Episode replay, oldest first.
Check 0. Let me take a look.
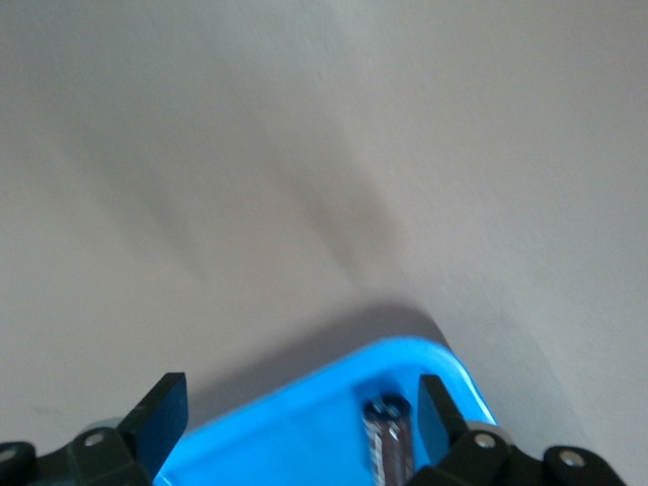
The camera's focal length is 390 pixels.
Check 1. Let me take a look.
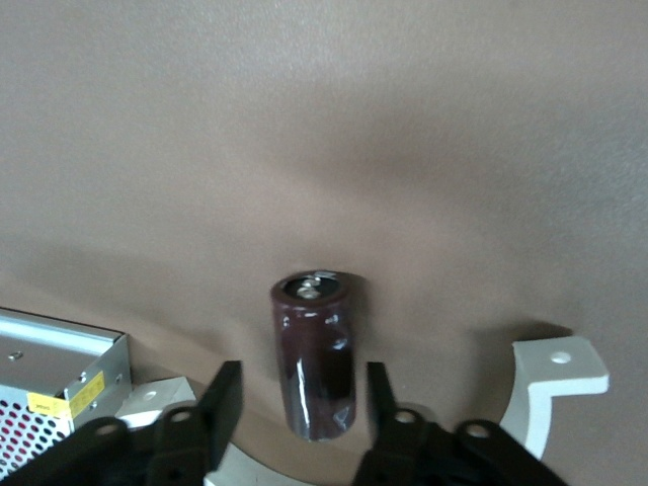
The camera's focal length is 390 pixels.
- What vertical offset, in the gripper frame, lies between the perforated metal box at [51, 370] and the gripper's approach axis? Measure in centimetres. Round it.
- up: 1cm
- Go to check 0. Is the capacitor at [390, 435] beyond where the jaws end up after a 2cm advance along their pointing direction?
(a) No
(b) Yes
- (b) Yes
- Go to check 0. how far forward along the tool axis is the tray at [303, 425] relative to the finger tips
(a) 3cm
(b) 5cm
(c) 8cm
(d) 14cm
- (c) 8cm
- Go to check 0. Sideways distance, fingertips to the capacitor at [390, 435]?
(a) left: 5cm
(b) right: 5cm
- (b) right: 5cm
